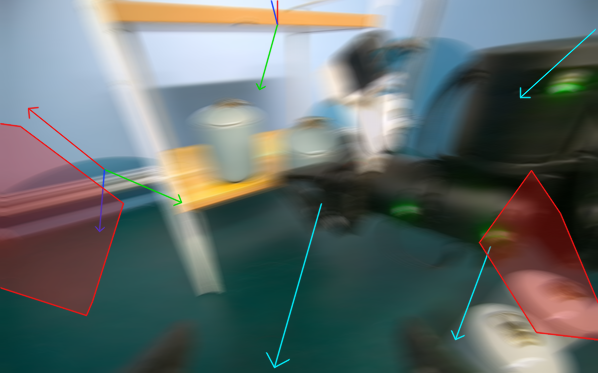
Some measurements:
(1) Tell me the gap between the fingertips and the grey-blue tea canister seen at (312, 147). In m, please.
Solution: 0.161
